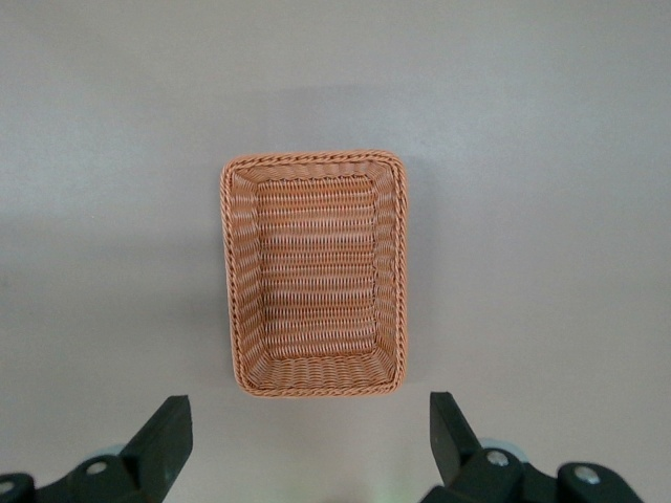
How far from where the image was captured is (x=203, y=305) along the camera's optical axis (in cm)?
62.9

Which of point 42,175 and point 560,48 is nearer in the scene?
point 560,48

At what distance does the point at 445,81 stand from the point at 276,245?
13.22 inches

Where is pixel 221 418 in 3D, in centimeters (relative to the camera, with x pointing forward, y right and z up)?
(65.9, -19.0, -27.1)

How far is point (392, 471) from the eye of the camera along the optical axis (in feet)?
2.193

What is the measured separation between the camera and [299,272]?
0.615 meters

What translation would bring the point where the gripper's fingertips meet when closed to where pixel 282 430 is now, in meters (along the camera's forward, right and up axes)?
(0.497, -0.080, -0.230)

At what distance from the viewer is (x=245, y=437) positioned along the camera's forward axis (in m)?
0.665

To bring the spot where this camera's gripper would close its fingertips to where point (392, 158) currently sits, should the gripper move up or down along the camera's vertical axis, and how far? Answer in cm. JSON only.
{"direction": "up", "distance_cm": 18.1}

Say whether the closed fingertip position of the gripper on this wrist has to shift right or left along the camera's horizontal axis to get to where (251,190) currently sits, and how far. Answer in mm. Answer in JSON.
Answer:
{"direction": "left", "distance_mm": 113}

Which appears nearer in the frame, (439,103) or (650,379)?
(439,103)

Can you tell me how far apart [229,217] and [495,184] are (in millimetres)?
379

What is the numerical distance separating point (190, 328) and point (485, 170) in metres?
0.508

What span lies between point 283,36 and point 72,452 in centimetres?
74.5

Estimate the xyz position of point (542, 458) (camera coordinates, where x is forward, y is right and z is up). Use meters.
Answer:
(0.657, 0.335, -0.336)

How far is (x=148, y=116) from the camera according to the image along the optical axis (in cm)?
58.4

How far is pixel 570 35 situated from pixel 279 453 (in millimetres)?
763

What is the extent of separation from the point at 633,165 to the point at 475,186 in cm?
22.6

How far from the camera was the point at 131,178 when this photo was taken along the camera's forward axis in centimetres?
60.0

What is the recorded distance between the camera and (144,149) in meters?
0.592

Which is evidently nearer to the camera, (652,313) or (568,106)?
(568,106)

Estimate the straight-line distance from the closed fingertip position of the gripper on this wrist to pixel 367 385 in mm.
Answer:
448

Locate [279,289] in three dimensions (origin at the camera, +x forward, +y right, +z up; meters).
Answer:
(0.620, -0.089, -0.056)

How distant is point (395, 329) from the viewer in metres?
0.575

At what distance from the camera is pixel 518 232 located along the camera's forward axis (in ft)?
1.956
